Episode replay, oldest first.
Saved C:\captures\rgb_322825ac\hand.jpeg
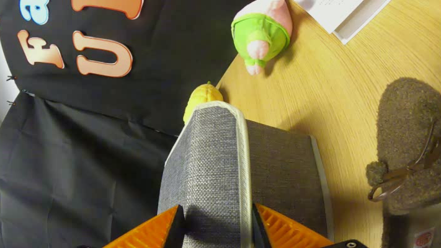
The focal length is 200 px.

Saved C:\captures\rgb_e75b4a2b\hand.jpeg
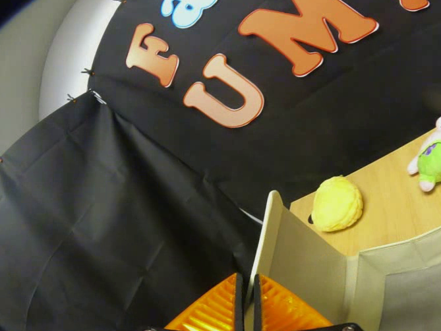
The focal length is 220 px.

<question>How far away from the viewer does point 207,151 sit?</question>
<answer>1016 millimetres.</answer>
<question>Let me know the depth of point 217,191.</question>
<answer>1095 millimetres.</answer>
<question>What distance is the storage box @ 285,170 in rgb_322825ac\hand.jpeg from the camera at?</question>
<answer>207 millimetres.</answer>
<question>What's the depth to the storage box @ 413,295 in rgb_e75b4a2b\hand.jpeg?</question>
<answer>193 millimetres.</answer>
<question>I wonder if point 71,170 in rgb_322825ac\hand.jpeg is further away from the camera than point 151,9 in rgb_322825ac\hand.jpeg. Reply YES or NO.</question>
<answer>YES.</answer>
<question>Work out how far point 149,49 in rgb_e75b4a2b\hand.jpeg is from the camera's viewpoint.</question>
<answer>748 millimetres.</answer>
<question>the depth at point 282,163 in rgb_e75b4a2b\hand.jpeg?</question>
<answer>871 millimetres.</answer>
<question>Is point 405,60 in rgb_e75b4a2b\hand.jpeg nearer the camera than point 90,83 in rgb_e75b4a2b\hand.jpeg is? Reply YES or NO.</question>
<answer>YES.</answer>
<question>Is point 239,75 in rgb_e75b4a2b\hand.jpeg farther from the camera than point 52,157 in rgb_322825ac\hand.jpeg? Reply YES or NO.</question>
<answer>NO.</answer>
